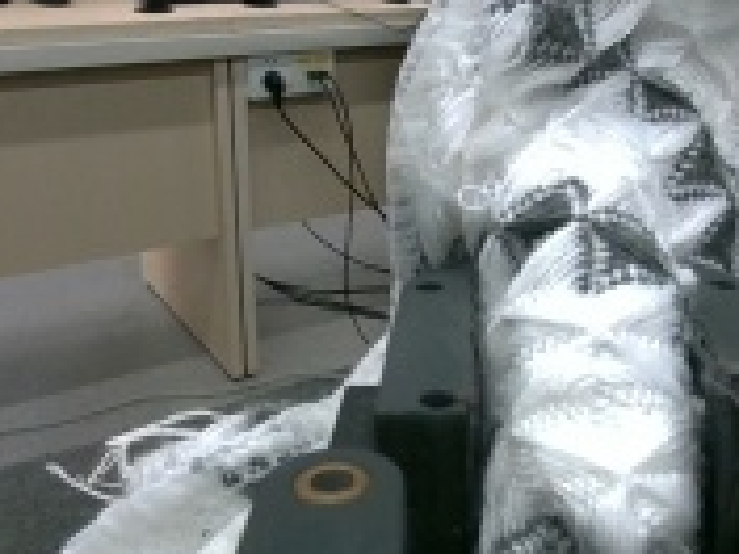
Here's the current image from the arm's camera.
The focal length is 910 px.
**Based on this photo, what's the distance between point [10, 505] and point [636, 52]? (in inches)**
approx. 65.1 inches

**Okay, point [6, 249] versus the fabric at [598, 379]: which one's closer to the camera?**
the fabric at [598, 379]

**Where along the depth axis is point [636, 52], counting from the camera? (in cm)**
approx. 11.4 centimeters

